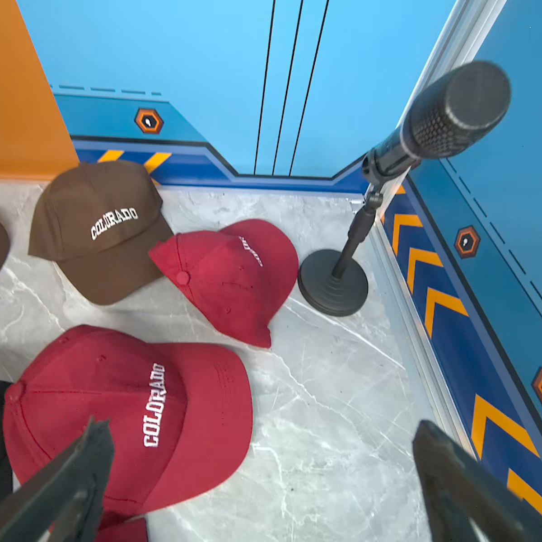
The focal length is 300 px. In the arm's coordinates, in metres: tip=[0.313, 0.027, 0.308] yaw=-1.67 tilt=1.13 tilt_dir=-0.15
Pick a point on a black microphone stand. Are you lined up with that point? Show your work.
Black microphone stand: at (333, 281)
Spot straight below the gripper: (232, 497)
Error right in the picture ~ 0.138 m
Error up in the picture ~ 0.260 m
Picture right, in the arm's axes = (cos(yaw), sin(yaw)) = (cos(-1.67), sin(-1.67)) = (-0.099, -0.995)
Picture up, in the arm's axes = (-sin(yaw), cos(yaw)) = (0.995, -0.099)
Move = error right * picture right + error up * picture up = 0.138 * (-0.099, -0.995) + 0.260 * (0.995, -0.099) = (0.245, -0.163) m
New position = tip + move = (0.313, 0.027) + (0.245, -0.163) = (0.558, -0.136) m
Distance to move = sqrt(0.245**2 + (-0.163)**2) = 0.294 m
Lined up (within 0.02 m)? 0.294 >= 0.02, so no
